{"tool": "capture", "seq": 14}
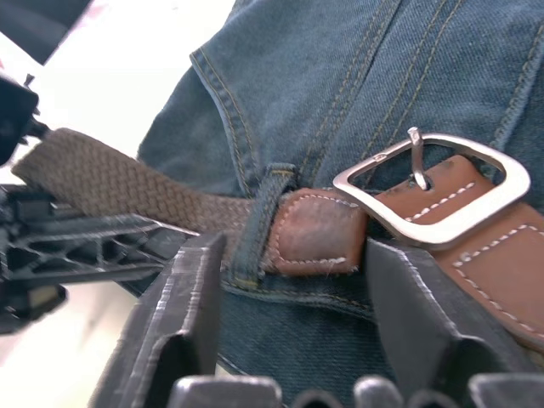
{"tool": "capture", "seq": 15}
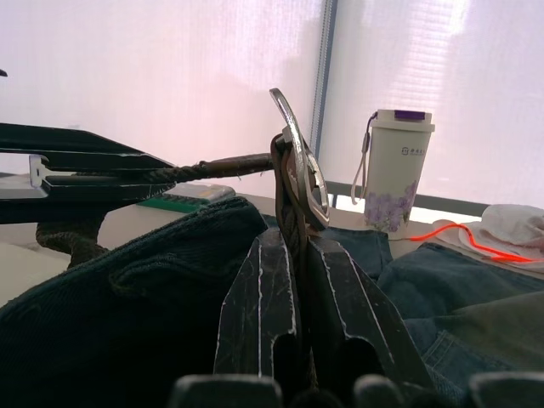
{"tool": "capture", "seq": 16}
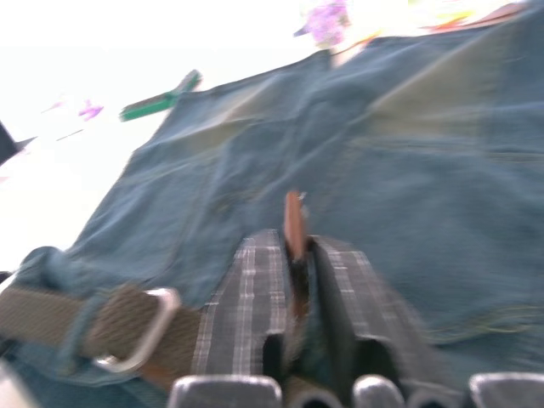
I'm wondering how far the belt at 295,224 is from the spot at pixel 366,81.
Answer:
27.4 cm.
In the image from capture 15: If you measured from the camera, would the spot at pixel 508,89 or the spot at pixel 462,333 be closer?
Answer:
The spot at pixel 462,333.
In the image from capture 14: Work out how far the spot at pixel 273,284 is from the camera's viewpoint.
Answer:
11.8 cm.
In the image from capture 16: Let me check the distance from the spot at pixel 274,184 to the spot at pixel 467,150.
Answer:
14.0 cm.
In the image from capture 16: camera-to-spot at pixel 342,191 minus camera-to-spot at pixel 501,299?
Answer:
9.1 cm.
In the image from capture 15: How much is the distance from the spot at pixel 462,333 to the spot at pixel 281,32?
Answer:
77.5 cm.
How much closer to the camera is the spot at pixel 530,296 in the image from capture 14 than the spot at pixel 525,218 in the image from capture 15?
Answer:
42.8 cm.
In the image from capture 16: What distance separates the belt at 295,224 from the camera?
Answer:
9.3 cm.
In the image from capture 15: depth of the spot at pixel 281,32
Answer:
81.8 cm.
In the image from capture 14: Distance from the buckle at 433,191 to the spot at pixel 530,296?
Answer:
3.6 cm.
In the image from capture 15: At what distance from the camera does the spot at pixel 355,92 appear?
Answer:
79.5 cm.
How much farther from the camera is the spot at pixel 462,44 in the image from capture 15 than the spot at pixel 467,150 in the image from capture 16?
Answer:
48.7 cm.
